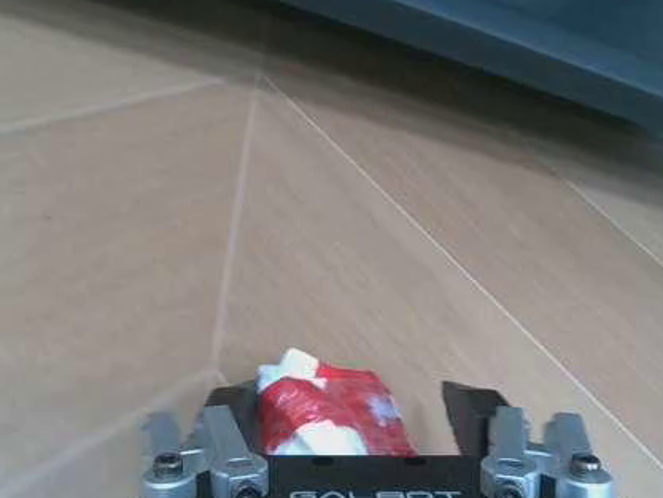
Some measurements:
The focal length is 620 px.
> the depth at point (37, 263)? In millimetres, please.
It's about 228 mm away.
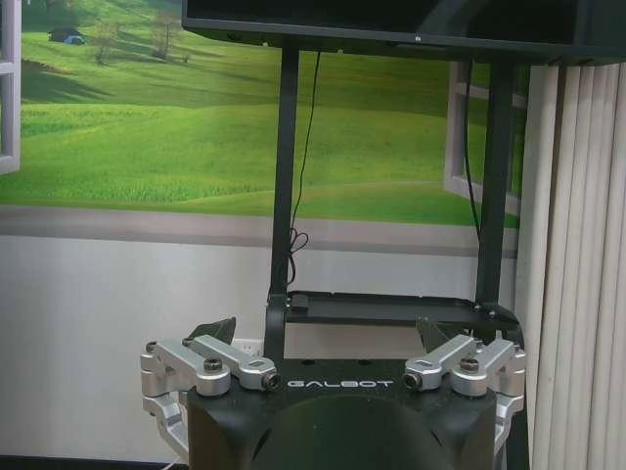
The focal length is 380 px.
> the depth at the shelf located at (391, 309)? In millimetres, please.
It's about 847 mm away.
